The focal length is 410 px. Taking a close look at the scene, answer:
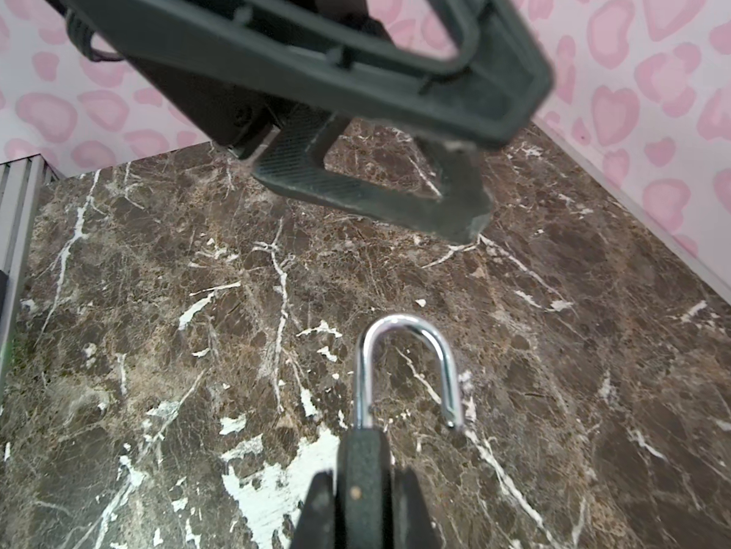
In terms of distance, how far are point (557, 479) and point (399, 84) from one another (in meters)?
0.36

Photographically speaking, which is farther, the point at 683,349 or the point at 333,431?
the point at 683,349

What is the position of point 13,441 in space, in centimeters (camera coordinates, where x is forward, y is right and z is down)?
(36.5, -31.4, 13.8)

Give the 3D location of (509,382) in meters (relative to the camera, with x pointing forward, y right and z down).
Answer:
(0.384, 0.132, 0.092)

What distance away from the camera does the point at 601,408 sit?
1.207ft

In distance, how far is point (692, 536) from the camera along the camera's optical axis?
1.023 ft

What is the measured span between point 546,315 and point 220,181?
43.6 cm

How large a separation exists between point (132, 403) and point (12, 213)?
346 mm

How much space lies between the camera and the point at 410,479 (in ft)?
0.29

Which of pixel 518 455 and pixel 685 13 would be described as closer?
pixel 518 455

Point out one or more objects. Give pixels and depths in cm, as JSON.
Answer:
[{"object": "padlock", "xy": [366, 459], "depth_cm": 8.8}]

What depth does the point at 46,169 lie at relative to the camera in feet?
1.98

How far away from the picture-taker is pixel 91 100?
58.0cm

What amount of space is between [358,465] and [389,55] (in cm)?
7.4

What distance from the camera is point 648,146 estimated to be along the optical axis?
0.50 m

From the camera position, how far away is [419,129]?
0.07 metres

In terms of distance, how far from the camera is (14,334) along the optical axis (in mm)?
427

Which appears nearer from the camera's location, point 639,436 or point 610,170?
point 639,436
